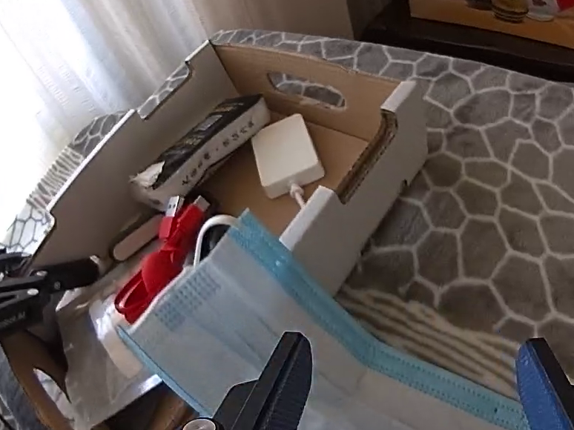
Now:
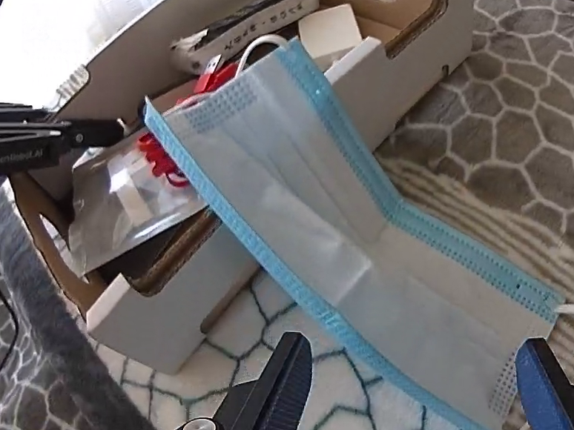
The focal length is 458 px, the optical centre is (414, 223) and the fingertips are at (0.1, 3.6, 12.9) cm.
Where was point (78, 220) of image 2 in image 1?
[72, 369]
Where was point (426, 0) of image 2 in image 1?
[375, 121]
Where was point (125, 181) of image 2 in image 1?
[109, 328]
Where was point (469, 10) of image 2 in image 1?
[420, 109]
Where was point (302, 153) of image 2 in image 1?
[272, 329]
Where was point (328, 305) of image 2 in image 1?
out of view
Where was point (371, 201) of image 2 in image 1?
[347, 352]
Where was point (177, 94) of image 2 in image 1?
[144, 233]
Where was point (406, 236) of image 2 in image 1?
[385, 379]
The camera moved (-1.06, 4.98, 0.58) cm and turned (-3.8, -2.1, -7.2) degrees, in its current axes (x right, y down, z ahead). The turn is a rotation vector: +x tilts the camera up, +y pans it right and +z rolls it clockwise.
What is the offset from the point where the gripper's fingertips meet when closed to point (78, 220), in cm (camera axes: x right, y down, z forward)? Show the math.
Same point in image 1: (72, 369)
Lens distortion: too large to triangulate
Depth ≈ 21.2 cm
Right of the camera ≈ -19.4 cm
Down from the camera ≈ -0.2 cm
Offset = (right, down, depth) - fingertips = (-19.4, -0.2, 21.2) - (0.1, 3.6, 12.9) = (-19.5, -3.8, 8.3) cm
Between the fingers? no
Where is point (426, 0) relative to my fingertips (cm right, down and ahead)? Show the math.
Same point in image 1: (375, 121)
Lens distortion: too large to triangulate
Depth ≈ 25.6 cm
Right of the camera ≈ 0.7 cm
Down from the camera ≈ -13.7 cm
Offset = (right, down, depth) - fingertips = (0.7, -13.7, 25.6) - (0.1, 3.6, 12.9) = (0.6, -17.3, 12.7) cm
Between the fingers? no
